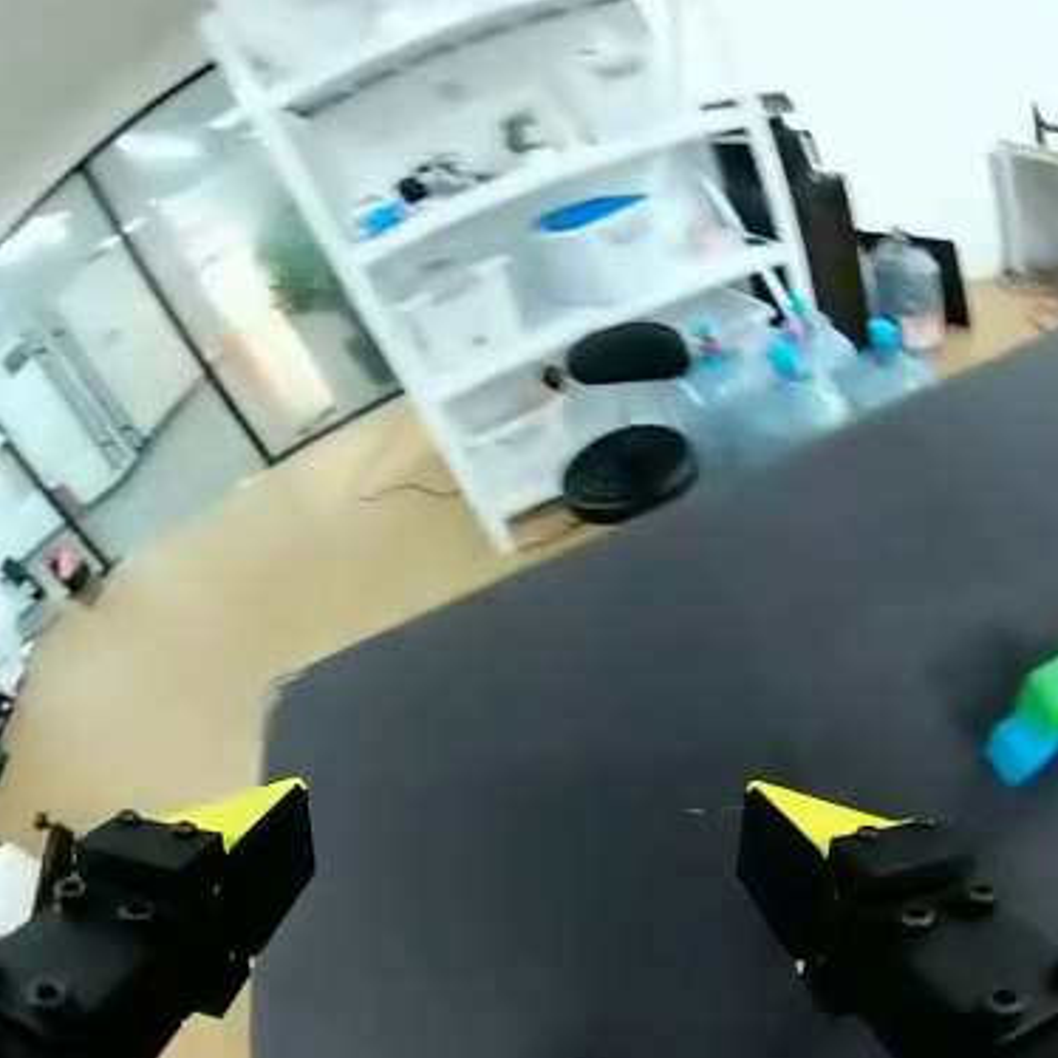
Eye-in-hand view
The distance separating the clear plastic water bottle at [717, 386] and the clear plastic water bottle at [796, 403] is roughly nine inches.
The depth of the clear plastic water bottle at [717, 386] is fifty-three inches.
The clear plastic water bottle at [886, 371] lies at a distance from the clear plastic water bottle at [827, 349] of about seven inches.
